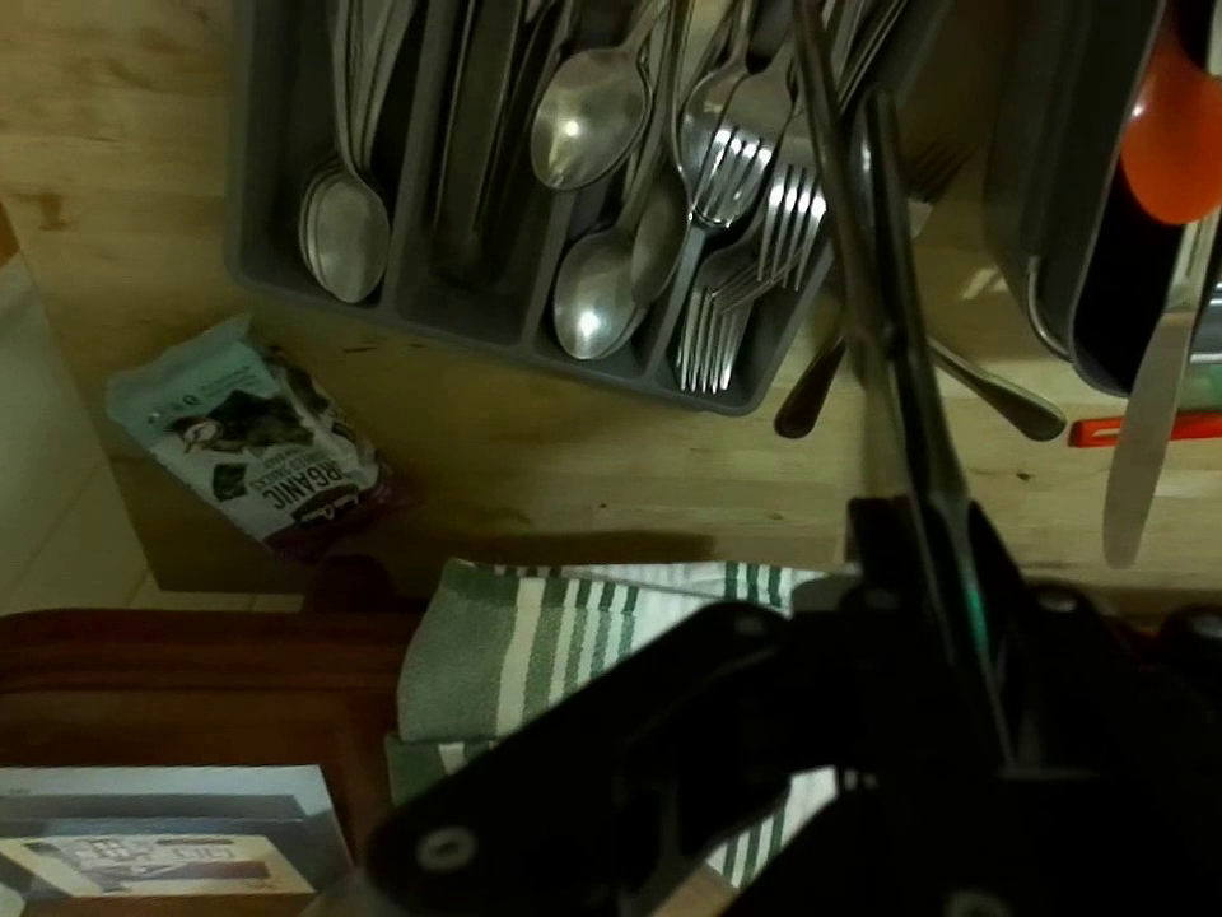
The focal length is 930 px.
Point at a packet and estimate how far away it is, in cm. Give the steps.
Pixel: (227, 412)
Opposite edges: (164, 352), (345, 533)
Apparent size = sqrt((345 - 164)^2 + (533 - 352)^2) = 256 px
Actual size ≈ 12.9 cm
Depth = focal length * actual size / apparent size = 930 * 12.9 / 256 = 46.9 cm
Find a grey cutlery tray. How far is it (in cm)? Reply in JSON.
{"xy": [481, 313], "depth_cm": 46.0}
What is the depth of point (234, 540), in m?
0.577
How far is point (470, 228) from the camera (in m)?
0.441
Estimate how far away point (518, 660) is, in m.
0.440
